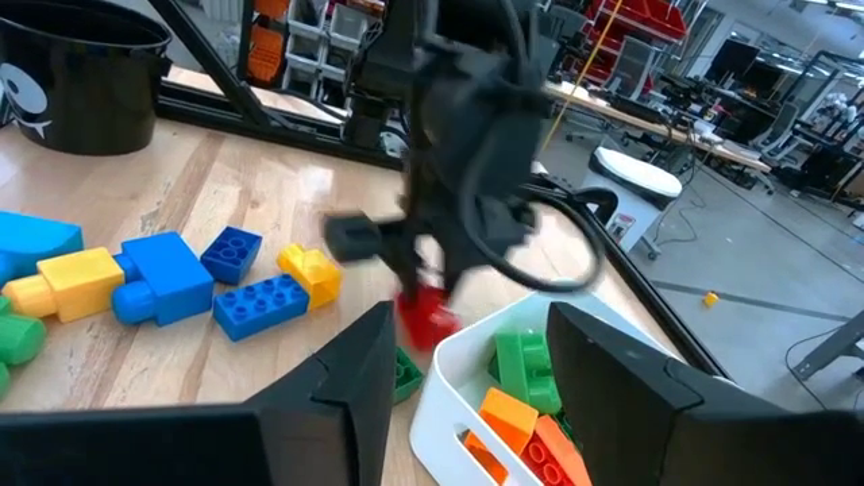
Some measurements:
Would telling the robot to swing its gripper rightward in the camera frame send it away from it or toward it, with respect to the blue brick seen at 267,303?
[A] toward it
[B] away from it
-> [B] away from it
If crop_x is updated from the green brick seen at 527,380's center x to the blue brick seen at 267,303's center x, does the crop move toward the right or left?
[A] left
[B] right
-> [A] left
